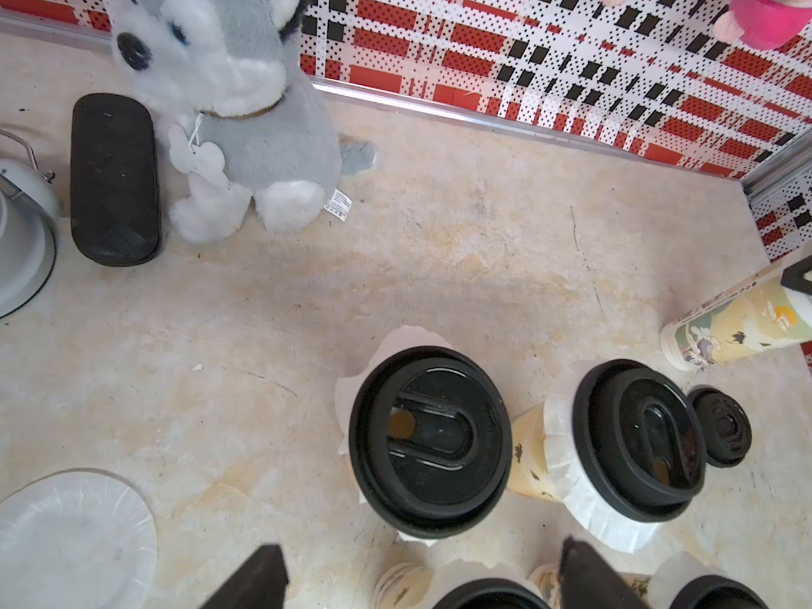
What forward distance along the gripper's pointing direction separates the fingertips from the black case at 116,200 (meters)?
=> I'd say 0.285 meters.
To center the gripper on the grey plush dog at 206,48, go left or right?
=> Left for the grey plush dog at 206,48.
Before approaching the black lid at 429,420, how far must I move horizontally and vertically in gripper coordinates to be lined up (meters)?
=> It's 0.004 meters to the right and 0.034 meters down.
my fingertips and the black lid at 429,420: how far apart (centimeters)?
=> 10.1 centimeters.
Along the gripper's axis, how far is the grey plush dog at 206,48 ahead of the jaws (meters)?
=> Looks like 0.225 meters.
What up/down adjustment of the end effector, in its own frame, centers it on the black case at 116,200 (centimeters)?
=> It's 3.5 centimeters up.
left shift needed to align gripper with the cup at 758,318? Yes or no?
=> no
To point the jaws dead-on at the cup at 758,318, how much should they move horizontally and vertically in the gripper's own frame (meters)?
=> To center the cup at 758,318 on the tool axis, the gripper moves 0.330 meters to the right and 0.070 meters down.
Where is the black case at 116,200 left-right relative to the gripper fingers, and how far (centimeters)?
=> It's 25.7 centimeters to the left.
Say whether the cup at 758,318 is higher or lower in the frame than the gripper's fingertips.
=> In the frame, the cup at 758,318 appears higher than the gripper's fingertips.
